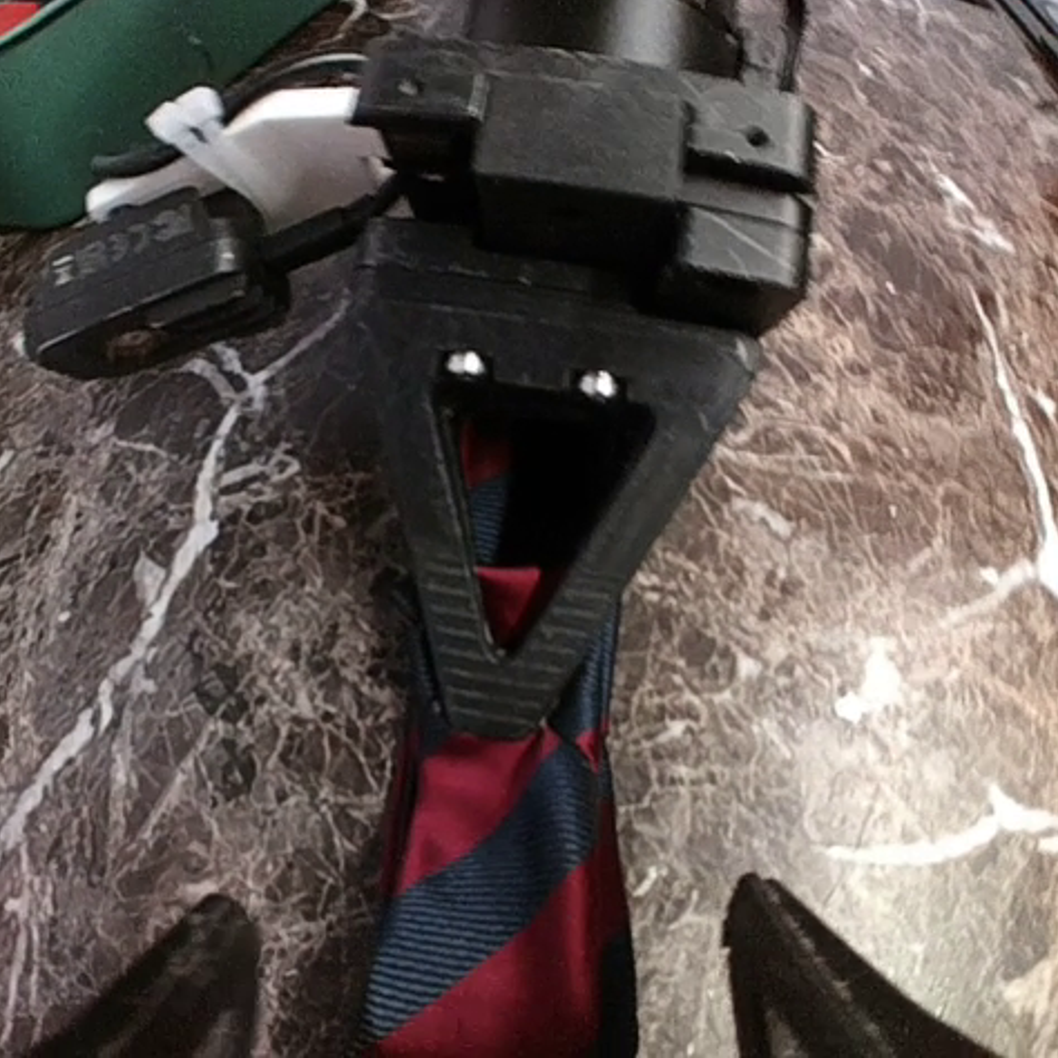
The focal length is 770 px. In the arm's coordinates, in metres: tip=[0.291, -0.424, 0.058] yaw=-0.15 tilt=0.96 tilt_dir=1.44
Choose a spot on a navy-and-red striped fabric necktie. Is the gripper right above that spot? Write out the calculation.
Navy-and-red striped fabric necktie: at (503, 951)
Going straight down, the gripper lands at: (499, 932)
Error right in the picture ≈ 0.000 m
Error up in the picture ≈ -0.003 m
Picture right, in the arm's axes = (cos(yaw), sin(yaw)) = (cos(-0.15), sin(-0.15)) = (0.989, -0.149)
Picture up, in the arm's axes = (-sin(yaw), cos(yaw)) = (0.149, 0.989)
Move = error right × picture right + error up × picture up = 0.000 × (0.989, -0.149) + (-0.003) × (0.149, 0.989) = (0.000, -0.003) m
Target = tip + move = (0.291, -0.424) + (0.000, -0.003) = (0.291, -0.427) m
Length of the move = √(0.000² + (-0.003)²) = 0.003 m
Lined up (within 0.02 m)? 0.003 < 0.02, so yes
